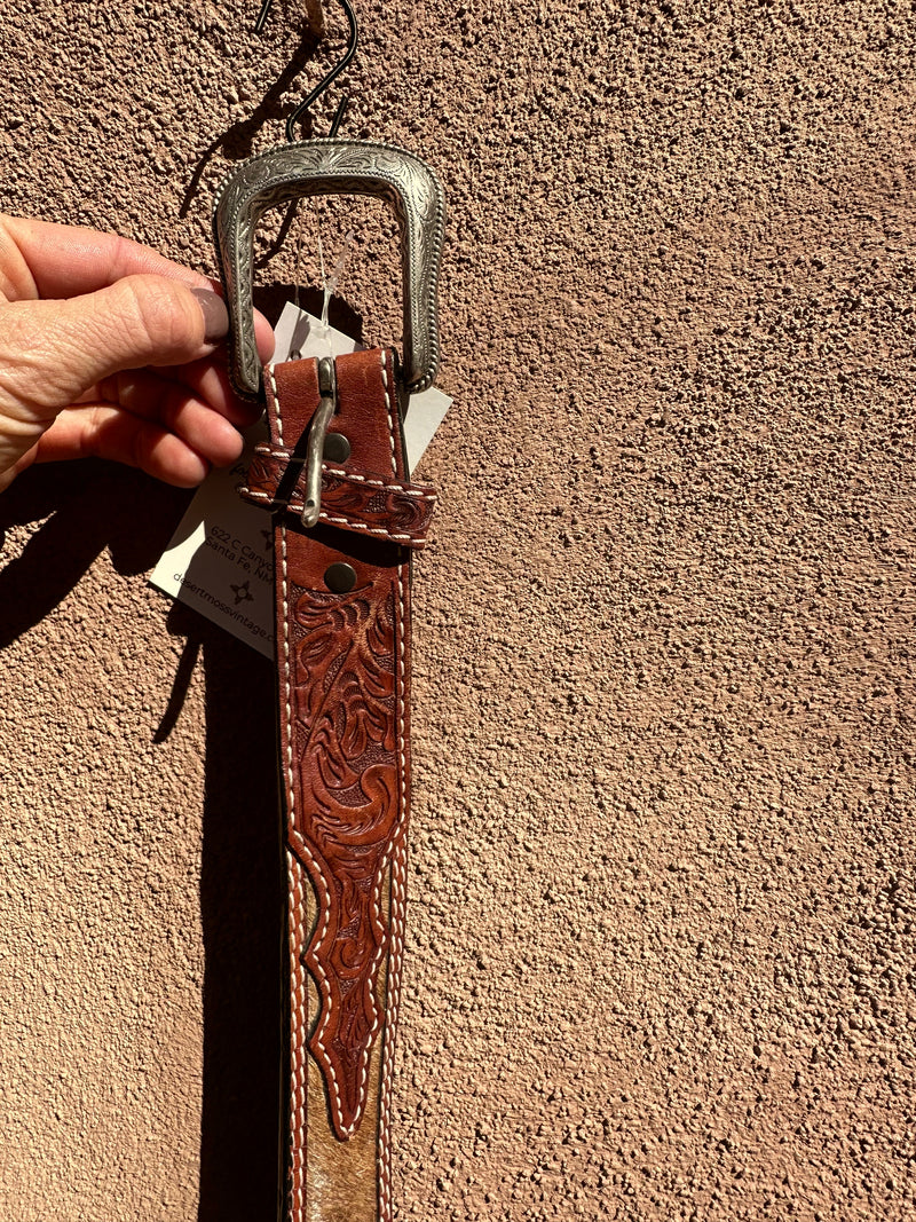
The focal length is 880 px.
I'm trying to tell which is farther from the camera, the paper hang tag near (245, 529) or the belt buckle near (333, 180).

The paper hang tag

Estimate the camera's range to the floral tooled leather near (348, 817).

24.8 cm

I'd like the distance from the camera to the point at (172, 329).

23.9 cm

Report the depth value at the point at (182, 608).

28.0 cm

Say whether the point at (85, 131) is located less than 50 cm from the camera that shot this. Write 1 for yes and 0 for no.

1

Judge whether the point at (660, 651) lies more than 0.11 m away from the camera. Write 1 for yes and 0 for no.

1

